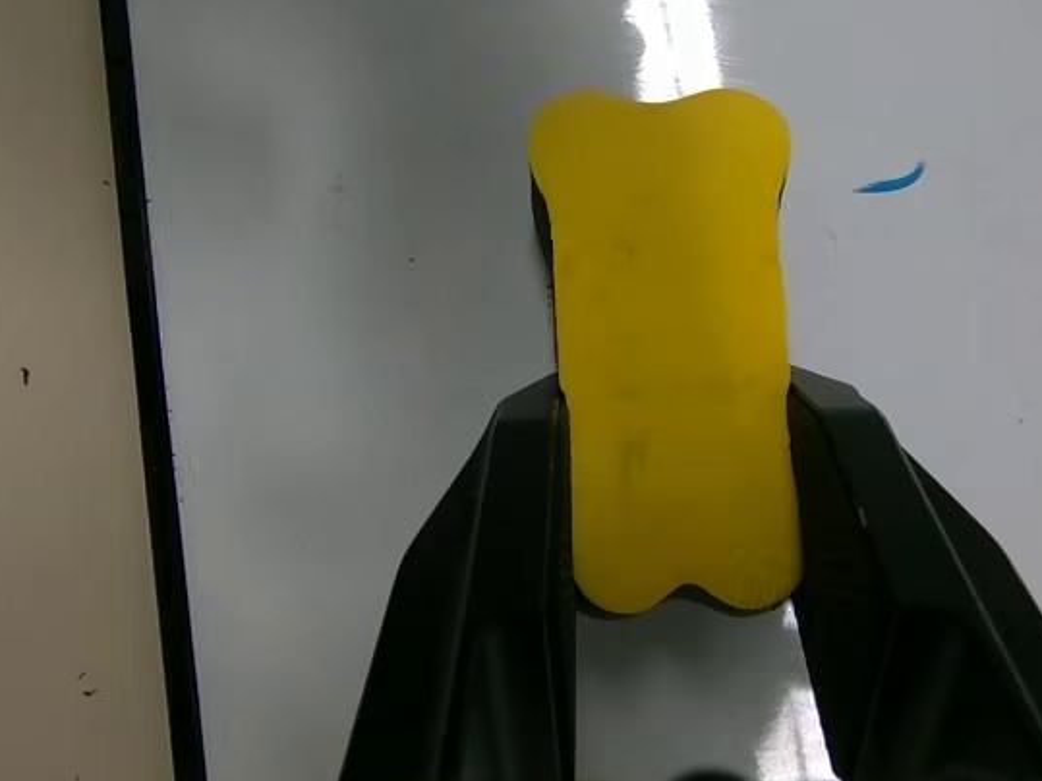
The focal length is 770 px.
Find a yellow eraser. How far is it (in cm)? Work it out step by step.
Position in the image: (664, 316)
Endpoints: (659, 103), (670, 594)
Span in the image = sqrt((670 - 659)**2 + (594 - 103)**2) = 491 px
Real span ~ 5.9 cm
Distance from the camera = focal length * real span / span in the image = 770 * 5.9 / 491 = 9.3 cm
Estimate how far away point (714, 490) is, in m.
0.085
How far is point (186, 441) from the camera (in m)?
0.113
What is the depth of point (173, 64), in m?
0.123
